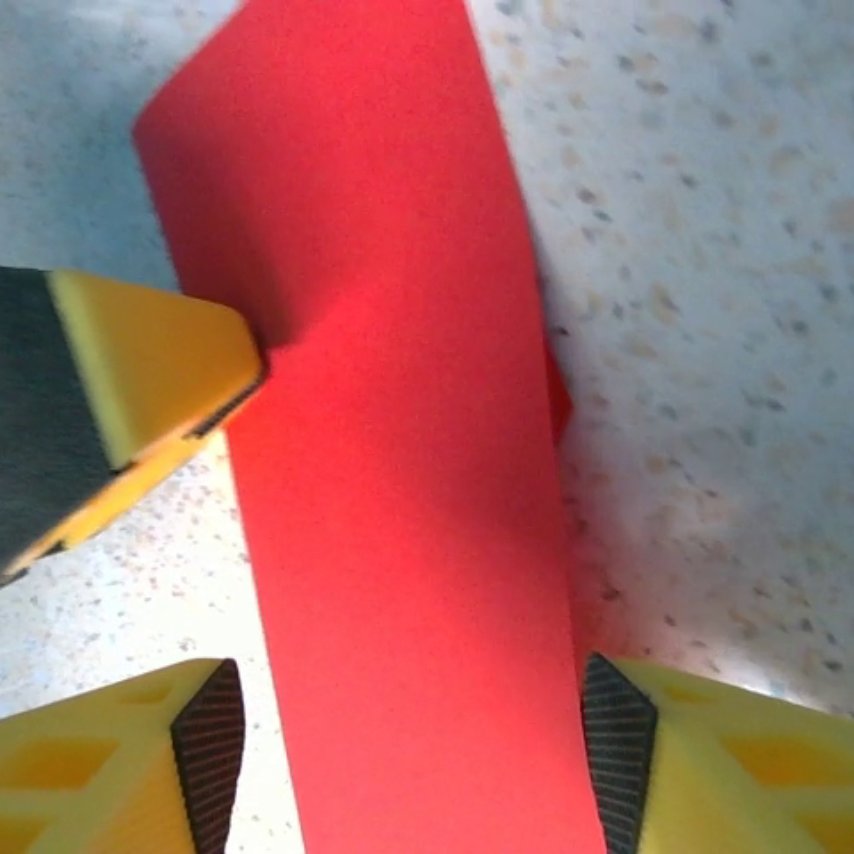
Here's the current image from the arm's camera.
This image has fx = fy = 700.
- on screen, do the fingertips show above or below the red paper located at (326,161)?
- below
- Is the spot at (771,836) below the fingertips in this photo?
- yes
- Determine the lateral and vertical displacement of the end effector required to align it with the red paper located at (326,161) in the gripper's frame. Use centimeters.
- left: 1.7 cm, up: 6.0 cm
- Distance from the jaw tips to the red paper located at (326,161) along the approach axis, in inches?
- 3.1 in
